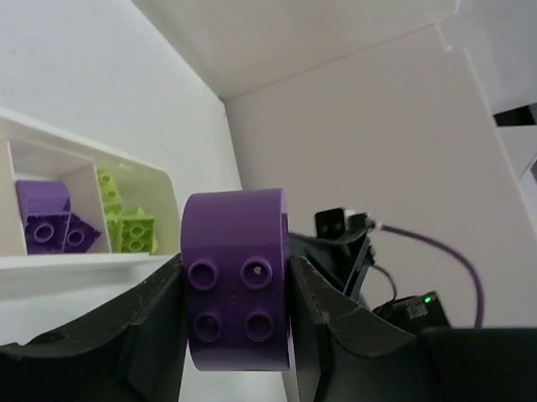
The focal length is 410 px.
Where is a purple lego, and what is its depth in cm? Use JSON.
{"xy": [234, 230], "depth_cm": 13.1}
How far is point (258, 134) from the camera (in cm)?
97.2
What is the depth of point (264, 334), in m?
0.13
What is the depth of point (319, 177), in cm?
90.8
